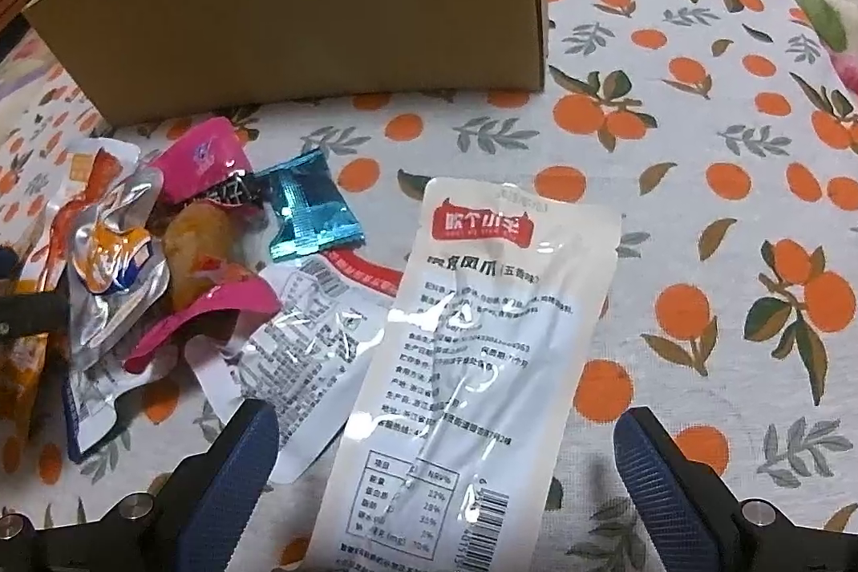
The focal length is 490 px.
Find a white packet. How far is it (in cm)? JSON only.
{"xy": [419, 551], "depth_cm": 12.3}
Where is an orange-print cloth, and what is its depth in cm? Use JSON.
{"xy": [696, 106], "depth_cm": 20.7}
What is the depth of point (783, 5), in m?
0.24
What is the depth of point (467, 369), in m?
0.15
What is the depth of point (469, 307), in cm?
16.3
